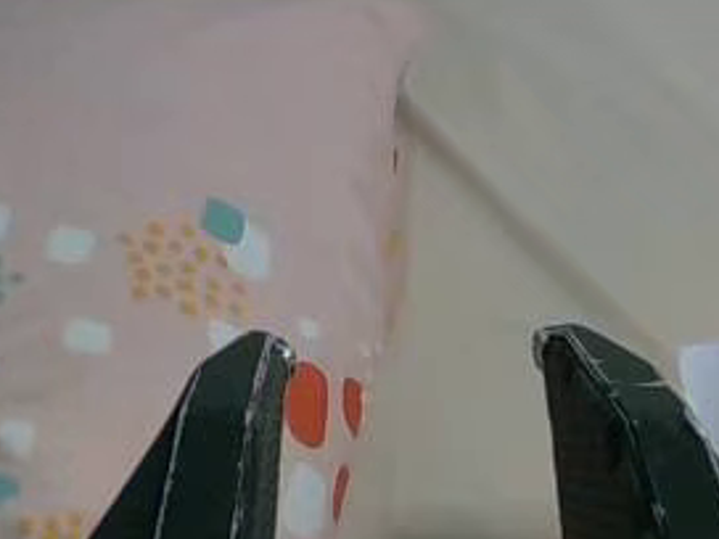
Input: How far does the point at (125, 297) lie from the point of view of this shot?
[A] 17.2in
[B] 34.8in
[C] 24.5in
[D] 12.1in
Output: A
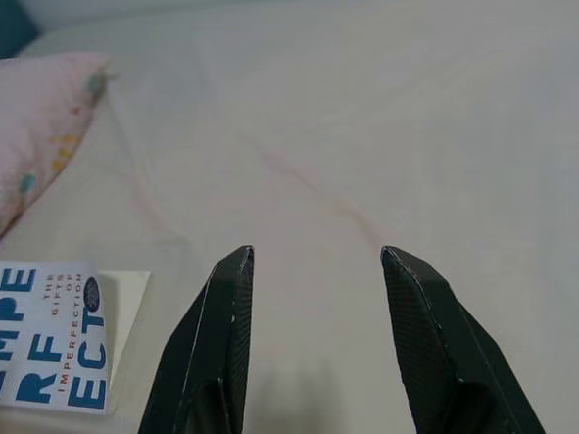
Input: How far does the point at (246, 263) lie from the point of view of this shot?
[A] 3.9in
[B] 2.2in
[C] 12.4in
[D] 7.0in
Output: A
